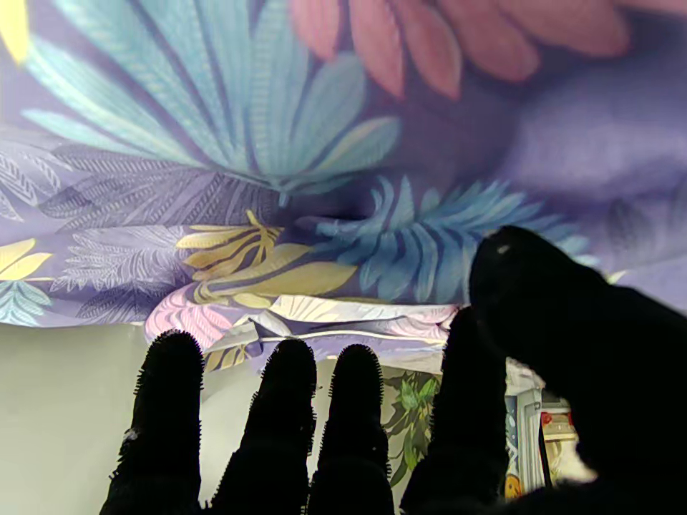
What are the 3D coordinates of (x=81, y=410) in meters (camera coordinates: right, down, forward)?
(-0.301, 0.176, 0.434)

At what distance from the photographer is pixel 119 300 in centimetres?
20.4

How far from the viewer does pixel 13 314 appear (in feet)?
0.667

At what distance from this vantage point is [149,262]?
0.177 m

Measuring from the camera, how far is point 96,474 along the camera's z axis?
1.454 ft

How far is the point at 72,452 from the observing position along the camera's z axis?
0.419 metres

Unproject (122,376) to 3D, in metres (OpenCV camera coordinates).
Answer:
(-0.281, 0.151, 0.484)

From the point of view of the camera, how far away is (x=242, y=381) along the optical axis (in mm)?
646

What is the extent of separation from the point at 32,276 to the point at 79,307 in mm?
39

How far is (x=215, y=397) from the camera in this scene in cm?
61.0

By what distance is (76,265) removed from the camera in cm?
17.1

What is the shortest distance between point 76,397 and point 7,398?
0.231 ft

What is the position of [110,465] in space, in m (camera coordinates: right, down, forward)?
(-0.286, 0.256, 0.465)

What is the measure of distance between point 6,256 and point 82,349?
1.162 ft

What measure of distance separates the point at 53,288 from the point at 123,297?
32mm

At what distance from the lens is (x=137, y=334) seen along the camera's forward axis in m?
0.505

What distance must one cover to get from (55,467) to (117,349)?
13.7 cm
